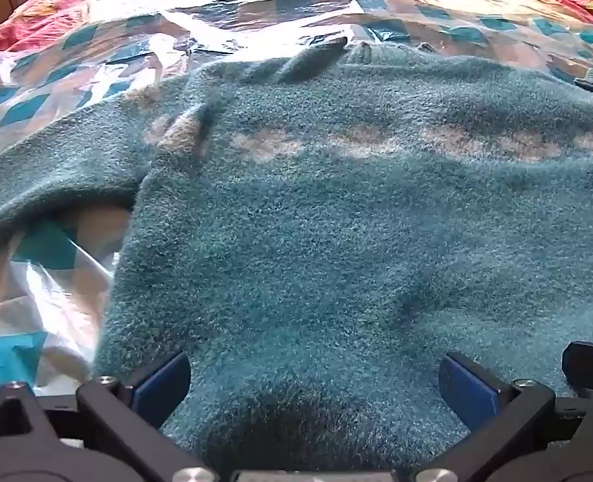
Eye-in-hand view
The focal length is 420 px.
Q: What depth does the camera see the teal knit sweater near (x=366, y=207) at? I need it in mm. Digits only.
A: 263
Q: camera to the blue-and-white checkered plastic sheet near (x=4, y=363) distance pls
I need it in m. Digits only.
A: 0.176
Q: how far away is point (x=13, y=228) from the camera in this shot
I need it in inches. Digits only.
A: 9.9
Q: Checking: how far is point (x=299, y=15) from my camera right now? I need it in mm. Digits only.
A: 525
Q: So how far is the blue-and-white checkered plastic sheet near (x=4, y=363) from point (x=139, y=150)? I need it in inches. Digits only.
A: 7.6
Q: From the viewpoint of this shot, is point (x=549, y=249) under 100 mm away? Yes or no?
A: no
